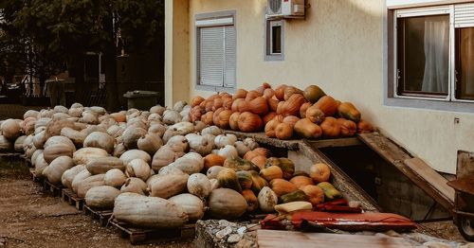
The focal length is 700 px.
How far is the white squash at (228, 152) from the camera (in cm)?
989.8
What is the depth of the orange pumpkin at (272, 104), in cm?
1109.4
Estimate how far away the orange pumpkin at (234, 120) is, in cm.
1134.4
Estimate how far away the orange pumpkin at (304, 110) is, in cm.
1041.4
